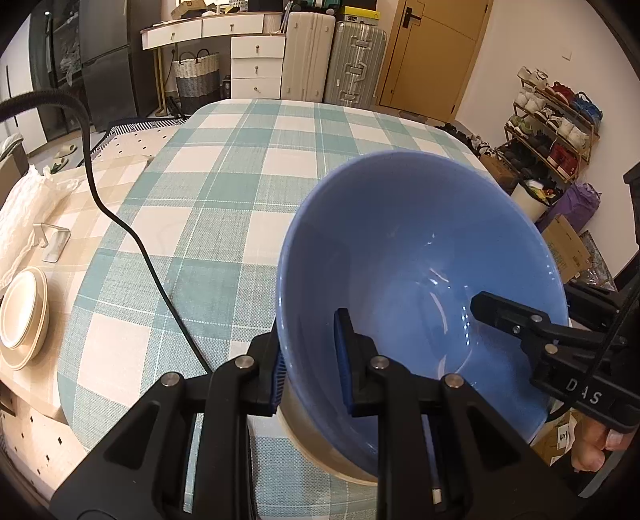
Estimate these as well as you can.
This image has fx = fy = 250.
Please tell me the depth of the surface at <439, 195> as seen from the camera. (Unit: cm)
14.9 cm.

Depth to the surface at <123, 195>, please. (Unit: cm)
40.3 cm.

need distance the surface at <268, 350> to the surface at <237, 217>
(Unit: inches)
8.8 in.

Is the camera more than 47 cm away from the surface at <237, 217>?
Nope.

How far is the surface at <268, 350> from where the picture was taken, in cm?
8.1 cm.

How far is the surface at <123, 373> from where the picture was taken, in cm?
15.0 cm.

